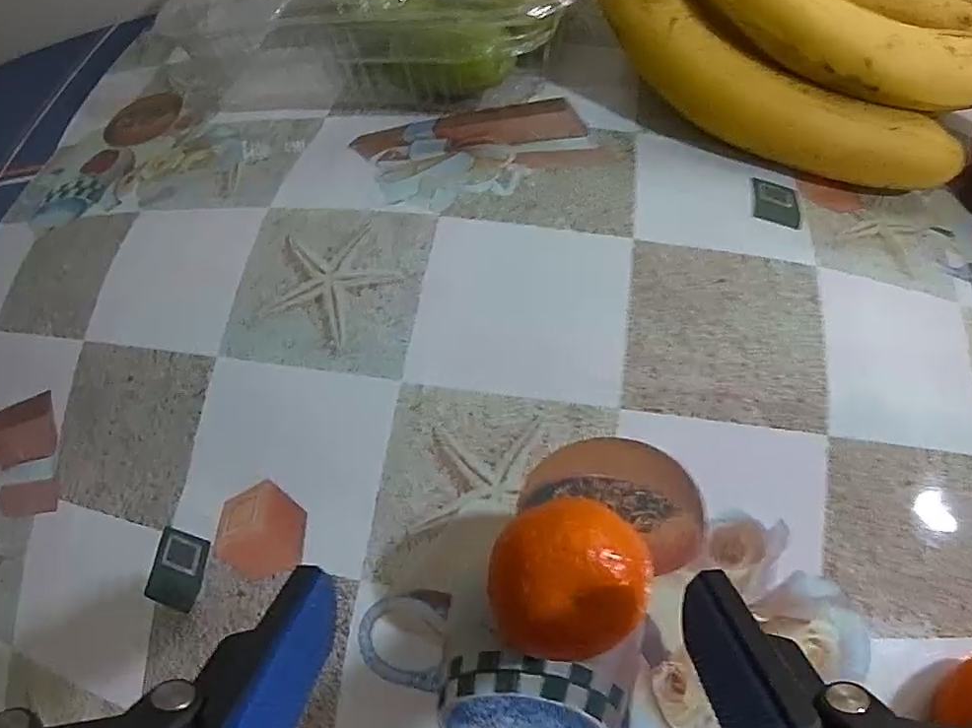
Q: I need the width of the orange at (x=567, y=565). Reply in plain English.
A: My estimate is 3.8 centimeters.
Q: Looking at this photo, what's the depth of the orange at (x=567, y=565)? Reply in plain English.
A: That's 13.1 centimeters.
